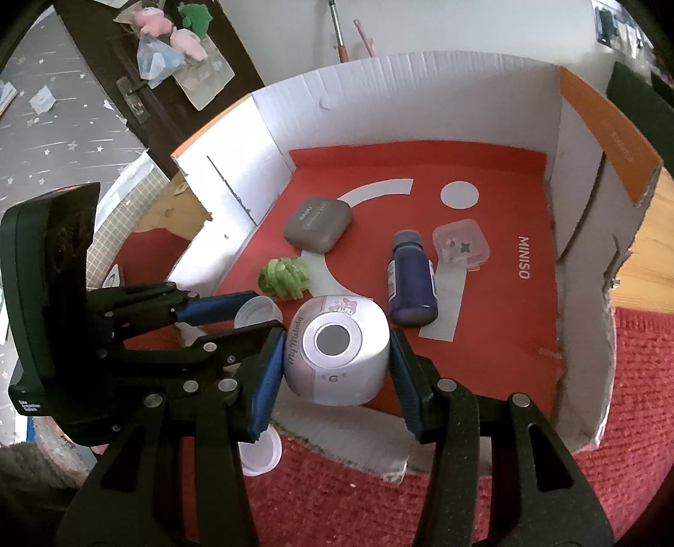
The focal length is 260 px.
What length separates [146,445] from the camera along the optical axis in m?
0.043

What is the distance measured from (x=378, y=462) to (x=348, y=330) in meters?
0.055

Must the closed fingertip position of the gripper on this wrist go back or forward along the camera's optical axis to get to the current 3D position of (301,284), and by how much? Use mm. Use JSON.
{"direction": "forward", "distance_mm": 46}

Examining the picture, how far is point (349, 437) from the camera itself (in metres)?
0.088

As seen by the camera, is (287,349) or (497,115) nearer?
(287,349)

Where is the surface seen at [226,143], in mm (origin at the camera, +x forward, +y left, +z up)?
(204, 99, 115)

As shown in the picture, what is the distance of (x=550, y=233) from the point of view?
0.450ft

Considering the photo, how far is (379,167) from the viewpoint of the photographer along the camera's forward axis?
23.5 cm

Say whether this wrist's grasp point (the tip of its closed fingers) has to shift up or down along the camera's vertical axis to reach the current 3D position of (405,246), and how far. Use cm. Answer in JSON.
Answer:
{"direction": "up", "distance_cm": 5.0}

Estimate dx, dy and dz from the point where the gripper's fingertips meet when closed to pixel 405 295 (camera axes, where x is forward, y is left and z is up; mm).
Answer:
(2, -35, 23)

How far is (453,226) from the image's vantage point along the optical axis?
156mm

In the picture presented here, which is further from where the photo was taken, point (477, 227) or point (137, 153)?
point (137, 153)

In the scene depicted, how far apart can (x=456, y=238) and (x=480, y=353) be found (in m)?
0.074

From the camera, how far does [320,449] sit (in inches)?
3.22

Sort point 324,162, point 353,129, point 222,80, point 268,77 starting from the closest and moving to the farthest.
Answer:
point 353,129 → point 324,162 → point 222,80 → point 268,77

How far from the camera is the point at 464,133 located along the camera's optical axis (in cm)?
17.2

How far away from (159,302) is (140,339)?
155 millimetres

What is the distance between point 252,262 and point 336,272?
0.083 metres

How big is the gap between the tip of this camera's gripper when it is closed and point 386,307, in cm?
4.4

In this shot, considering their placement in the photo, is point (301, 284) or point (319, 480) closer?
point (319, 480)

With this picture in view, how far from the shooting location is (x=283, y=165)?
0.902 ft

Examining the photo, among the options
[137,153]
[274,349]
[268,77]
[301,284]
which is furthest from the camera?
[268,77]

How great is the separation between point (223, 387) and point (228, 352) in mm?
51

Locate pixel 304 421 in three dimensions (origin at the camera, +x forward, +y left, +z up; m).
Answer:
(0.097, 0.013, -0.065)

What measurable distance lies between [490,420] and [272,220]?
23.8 centimetres

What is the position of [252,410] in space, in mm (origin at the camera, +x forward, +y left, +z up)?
(68, 25, -43)

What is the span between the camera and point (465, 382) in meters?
0.114
